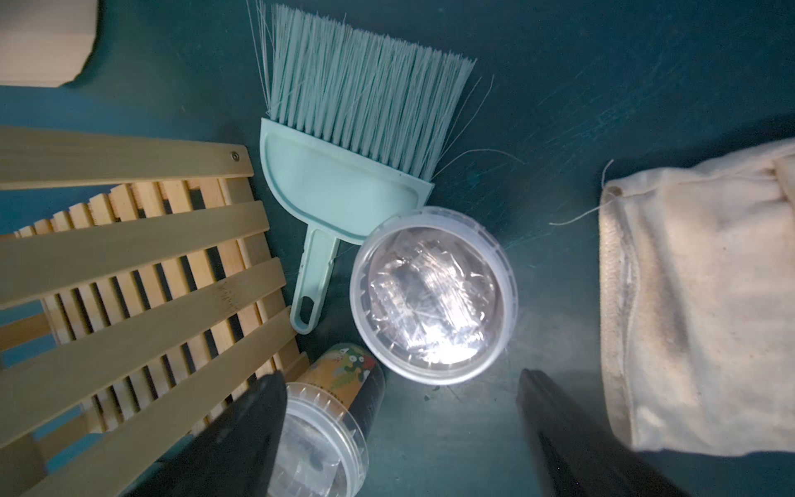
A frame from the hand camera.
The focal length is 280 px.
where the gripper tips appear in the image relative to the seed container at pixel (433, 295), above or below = below
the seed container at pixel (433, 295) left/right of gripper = right
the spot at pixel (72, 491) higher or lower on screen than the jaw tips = lower
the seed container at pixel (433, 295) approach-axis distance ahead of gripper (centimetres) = 3
